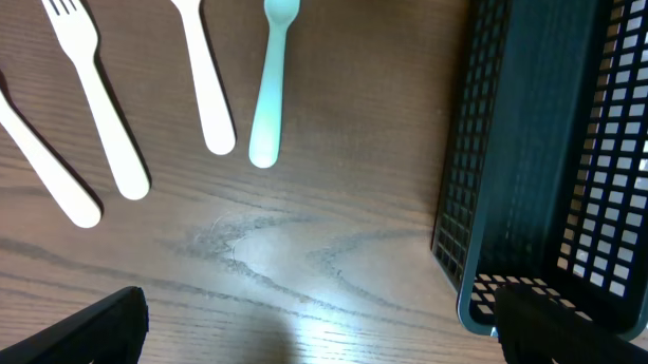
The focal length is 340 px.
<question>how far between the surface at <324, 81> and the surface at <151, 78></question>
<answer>12.8 centimetres</answer>
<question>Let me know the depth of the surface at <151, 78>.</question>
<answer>25.6 centimetres</answer>
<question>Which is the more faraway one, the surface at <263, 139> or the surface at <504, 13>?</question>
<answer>The surface at <263, 139></answer>
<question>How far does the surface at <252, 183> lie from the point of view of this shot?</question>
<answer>27.2 centimetres</answer>
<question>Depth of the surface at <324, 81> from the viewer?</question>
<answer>26.4 centimetres</answer>
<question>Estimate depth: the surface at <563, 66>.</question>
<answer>27.1 centimetres</answer>
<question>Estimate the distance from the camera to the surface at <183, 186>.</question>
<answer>26.9 centimetres</answer>
